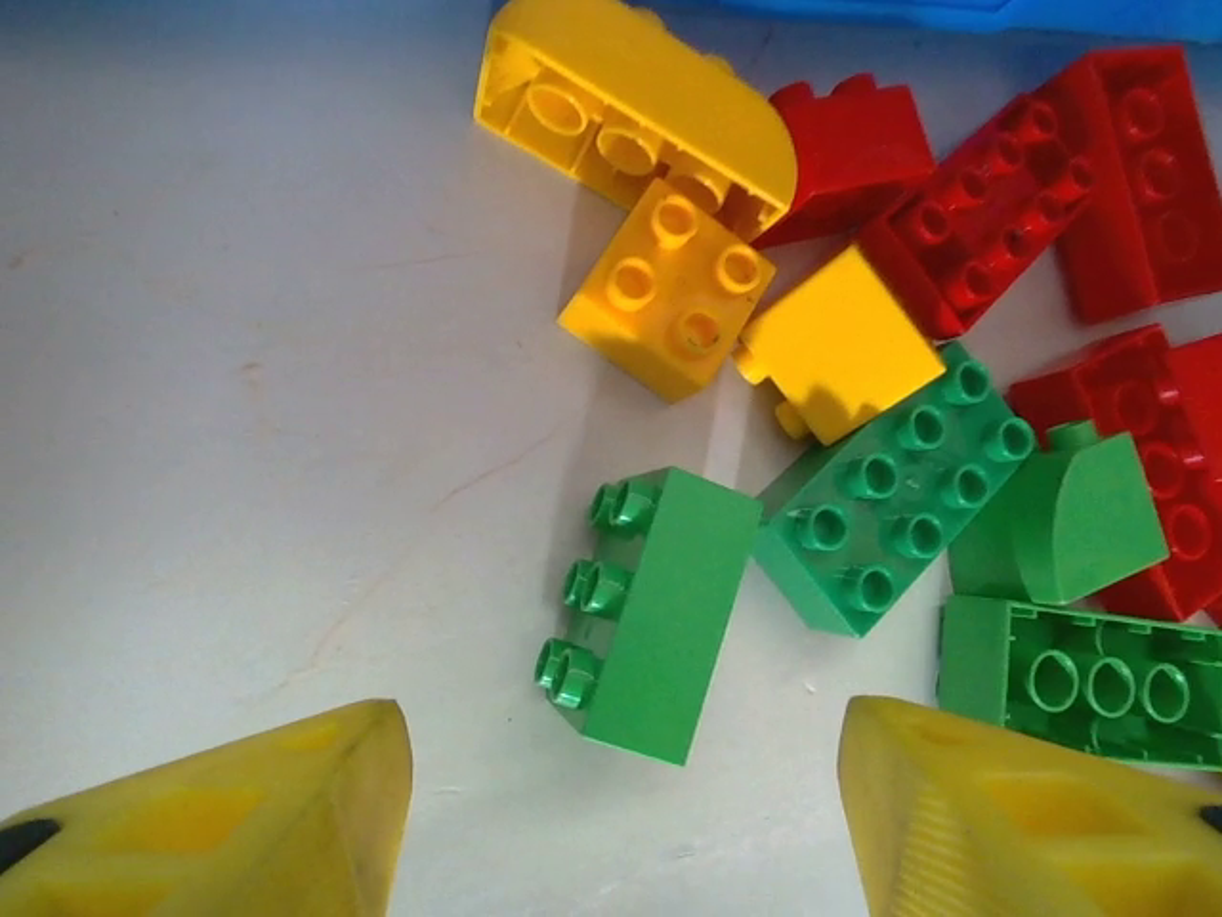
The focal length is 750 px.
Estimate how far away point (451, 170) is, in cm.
15.8
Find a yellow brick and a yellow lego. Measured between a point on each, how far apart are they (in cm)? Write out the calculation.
Yellow brick: pixel (669, 297), depth: about 14.6 cm
Yellow lego: pixel (587, 81), depth: about 13.4 cm
Gap across the image: about 3.9 cm
Depth gap = 14.6 - 13.4 = 1.2 cm
Total distance = sqrt(gap across the image^2 + depth gap^2) = sqrt(3.9^2 + 1.2^2) = 4.1 cm
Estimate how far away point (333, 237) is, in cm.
15.0
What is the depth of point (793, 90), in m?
0.15
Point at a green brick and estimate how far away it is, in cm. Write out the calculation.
Location: (625, 677)
Opposite edges: (602, 742), (686, 472)
Size in the image = sqrt((686 - 602)^2 + (742 - 472)^2) = 283 px
True size: about 4.7 cm
Depth = focal length * true size / size in the image = 750 * 4.7 / 283 = 12.5 cm
